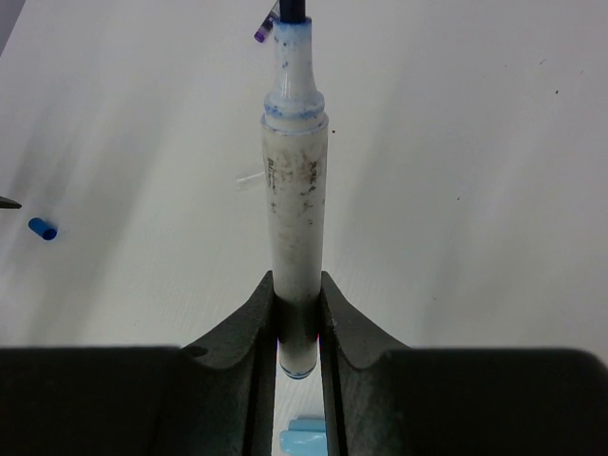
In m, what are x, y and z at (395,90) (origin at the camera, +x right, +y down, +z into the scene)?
(0.075, -0.111, 0.296)

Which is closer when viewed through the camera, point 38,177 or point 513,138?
point 513,138

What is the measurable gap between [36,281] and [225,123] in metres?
0.276

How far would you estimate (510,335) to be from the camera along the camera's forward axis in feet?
0.763

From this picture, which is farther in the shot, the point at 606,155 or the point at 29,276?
the point at 29,276

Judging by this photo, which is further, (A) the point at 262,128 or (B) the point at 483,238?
(B) the point at 483,238

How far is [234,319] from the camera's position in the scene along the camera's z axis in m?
0.097

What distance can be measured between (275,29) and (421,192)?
21.8cm

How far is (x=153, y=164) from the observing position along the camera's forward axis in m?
0.377

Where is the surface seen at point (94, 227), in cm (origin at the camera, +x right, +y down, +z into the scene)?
(-21.9, -0.1, 38.9)

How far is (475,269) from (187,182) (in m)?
0.260

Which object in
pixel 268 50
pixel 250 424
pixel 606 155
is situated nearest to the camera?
pixel 250 424

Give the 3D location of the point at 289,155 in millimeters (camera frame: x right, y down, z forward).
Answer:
(-3, -17, 88)

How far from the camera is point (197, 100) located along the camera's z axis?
37.4cm

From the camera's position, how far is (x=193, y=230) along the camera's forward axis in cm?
34.1

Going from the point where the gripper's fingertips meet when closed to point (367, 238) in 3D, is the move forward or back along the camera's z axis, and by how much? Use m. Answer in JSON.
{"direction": "forward", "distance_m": 0.131}

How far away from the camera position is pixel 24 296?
1.338 feet

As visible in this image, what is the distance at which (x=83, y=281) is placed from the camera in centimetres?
37.9

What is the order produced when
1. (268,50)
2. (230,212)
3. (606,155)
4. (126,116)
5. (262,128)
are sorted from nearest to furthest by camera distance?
1. (262,128)
2. (606,155)
3. (230,212)
4. (268,50)
5. (126,116)

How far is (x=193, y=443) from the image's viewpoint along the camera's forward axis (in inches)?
1.58

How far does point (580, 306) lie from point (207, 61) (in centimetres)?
37.9

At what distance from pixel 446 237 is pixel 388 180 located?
0.200 feet

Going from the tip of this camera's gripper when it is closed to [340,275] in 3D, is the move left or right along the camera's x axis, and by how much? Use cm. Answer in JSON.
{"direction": "right", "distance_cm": 3.1}

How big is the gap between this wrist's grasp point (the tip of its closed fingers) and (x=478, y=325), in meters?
0.154

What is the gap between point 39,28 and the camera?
511 millimetres

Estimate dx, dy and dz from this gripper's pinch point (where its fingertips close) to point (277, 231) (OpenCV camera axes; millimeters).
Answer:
(-5, -20, -45)

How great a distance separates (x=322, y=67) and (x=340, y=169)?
99 mm
